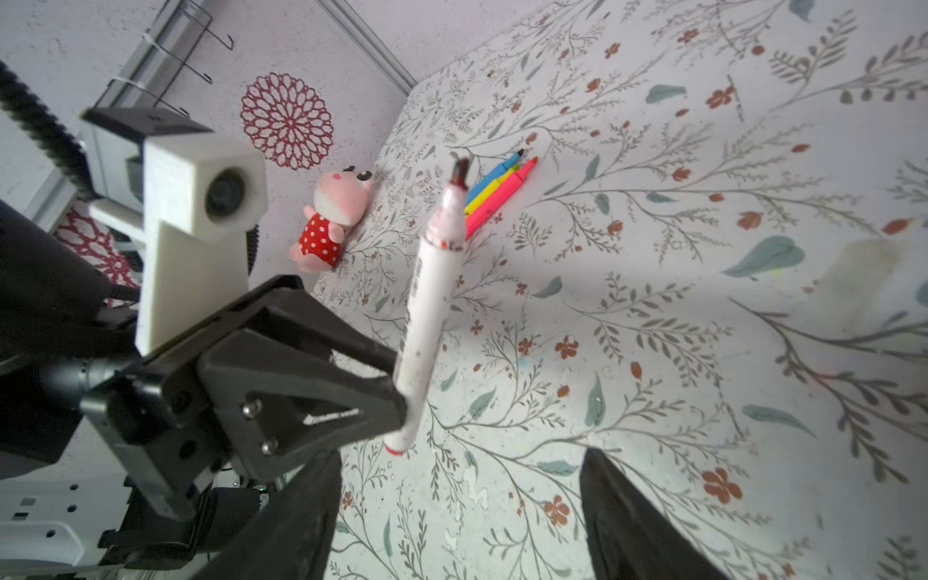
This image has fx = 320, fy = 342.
Is the white pen @ 440,260 positioned less than 3 centimetres from the arm's fingertips?
no

Is the blue pen @ 510,162 positioned less than 13 centimetres from the arm's fingertips?
no

Is the yellow pen @ 487,192 positioned less than 13 centimetres from the arm's fingertips?
no

